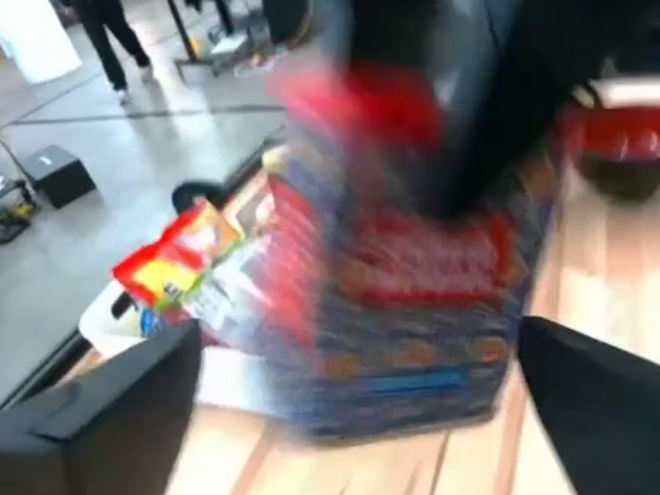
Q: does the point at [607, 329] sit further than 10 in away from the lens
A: Yes.
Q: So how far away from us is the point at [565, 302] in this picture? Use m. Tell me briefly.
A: The depth of the point at [565, 302] is 0.402 m.
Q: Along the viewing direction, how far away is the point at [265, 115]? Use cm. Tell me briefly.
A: Measured from the camera, the point at [265, 115] is 357.2 cm away.
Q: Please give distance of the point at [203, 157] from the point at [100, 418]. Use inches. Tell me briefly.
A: The distance of the point at [203, 157] from the point at [100, 418] is about 130.3 in.
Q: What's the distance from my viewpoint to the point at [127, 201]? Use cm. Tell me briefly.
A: The distance between the lens and the point at [127, 201] is 295.3 cm.
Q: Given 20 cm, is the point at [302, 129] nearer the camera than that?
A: Yes.
